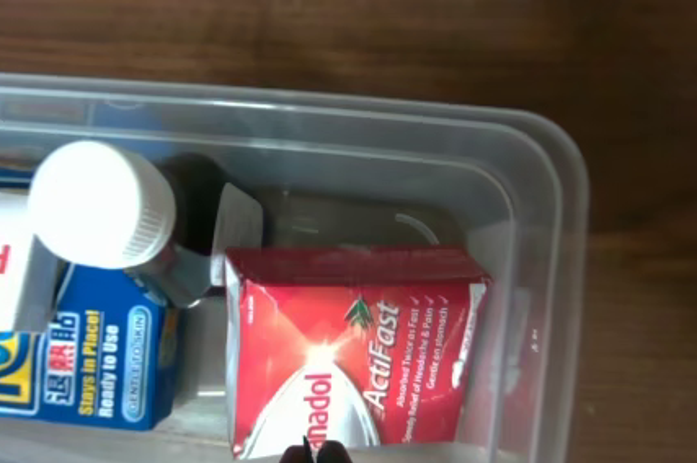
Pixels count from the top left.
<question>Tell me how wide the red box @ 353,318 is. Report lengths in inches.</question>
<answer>3.0 in wide.</answer>
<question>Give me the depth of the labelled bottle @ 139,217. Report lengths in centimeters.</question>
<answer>Roughly 12.5 cm from the viewpoint.</answer>
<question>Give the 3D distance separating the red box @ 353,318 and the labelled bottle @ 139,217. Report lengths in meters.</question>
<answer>They're about 0.072 m apart.</answer>
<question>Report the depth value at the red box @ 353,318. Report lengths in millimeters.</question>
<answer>Looks like 165 mm.</answer>
